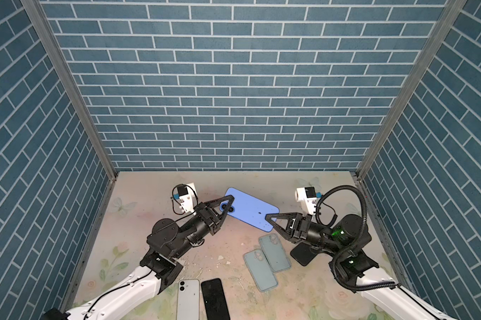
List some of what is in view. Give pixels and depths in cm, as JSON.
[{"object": "white phone", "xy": [188, 291], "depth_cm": 88.1}, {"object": "black phone screen up", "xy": [213, 291], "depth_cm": 89.3}]
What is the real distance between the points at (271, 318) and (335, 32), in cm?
91.9
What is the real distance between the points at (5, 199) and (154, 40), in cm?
62.4
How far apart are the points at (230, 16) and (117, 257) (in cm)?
88.6
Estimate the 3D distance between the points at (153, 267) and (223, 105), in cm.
67.4
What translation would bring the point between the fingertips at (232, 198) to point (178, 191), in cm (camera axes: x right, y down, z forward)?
-13.9, -1.7, -0.8
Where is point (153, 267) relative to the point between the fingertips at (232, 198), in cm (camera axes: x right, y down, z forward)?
-17.9, 15.4, -9.7
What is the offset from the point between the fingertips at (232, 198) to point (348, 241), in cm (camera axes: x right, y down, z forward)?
24.8, 9.2, -12.0
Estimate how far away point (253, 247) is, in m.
0.99
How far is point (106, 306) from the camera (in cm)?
47.0
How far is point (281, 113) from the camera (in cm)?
103.0
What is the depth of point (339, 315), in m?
0.84
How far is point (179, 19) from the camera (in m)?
0.78
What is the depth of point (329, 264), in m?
0.61
